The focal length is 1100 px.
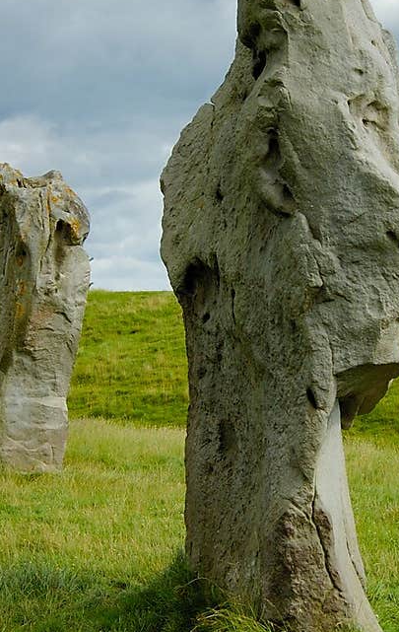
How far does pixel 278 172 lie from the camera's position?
829cm

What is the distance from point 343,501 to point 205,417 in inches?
69.2

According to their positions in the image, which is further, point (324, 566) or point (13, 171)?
point (13, 171)

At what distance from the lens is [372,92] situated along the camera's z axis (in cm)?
832

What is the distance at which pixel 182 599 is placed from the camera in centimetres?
942

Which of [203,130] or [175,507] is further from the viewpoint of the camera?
[175,507]

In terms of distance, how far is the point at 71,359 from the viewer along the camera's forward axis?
60.0 feet

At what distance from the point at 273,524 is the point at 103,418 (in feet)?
79.4

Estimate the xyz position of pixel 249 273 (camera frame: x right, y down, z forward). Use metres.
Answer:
(0.41, -0.34, 8.82)

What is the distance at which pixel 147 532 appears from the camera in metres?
12.7

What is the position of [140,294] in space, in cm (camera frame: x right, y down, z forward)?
(-285, -107, 5394)

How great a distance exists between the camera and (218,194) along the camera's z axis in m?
9.67

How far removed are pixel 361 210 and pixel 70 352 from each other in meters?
10.9

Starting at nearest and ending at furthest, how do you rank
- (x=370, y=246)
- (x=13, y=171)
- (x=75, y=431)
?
(x=370, y=246) < (x=13, y=171) < (x=75, y=431)

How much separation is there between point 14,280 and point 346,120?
1076 cm

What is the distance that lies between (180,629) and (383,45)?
16.6 feet

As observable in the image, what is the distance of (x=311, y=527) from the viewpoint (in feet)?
26.4

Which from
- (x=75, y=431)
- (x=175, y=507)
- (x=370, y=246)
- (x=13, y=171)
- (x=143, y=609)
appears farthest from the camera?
(x=75, y=431)

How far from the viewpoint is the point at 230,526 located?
929 centimetres

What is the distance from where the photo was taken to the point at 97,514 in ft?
46.2

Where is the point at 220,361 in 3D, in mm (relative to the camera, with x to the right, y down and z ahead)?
(186, 400, 9754)

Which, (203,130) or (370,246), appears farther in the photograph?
(203,130)

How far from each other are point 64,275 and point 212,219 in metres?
8.76
